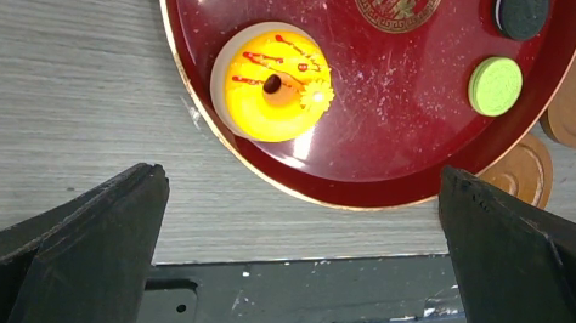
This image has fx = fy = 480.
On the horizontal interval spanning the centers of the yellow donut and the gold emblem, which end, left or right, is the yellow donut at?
Left
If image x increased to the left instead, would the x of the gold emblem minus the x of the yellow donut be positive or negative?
Negative
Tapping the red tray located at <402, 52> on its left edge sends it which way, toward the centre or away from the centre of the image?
Away from the centre
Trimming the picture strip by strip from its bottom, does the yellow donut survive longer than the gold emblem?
No
